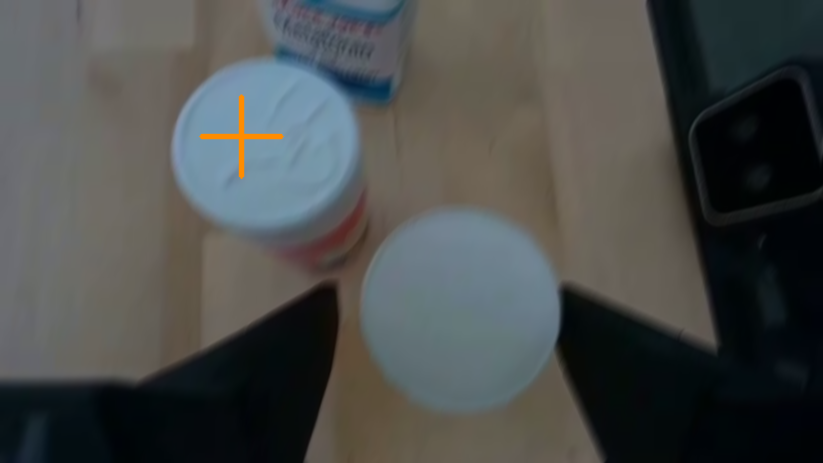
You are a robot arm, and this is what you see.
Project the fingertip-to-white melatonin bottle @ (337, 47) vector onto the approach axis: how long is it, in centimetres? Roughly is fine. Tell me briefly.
5 centimeters ahead.

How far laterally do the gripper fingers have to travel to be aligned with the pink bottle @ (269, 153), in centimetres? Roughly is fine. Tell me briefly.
Just about 4 centimeters left.

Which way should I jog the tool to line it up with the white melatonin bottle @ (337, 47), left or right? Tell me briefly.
Easy: left.

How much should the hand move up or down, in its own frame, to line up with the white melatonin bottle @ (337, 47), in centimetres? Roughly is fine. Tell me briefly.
Estimate: 7 centimeters up.

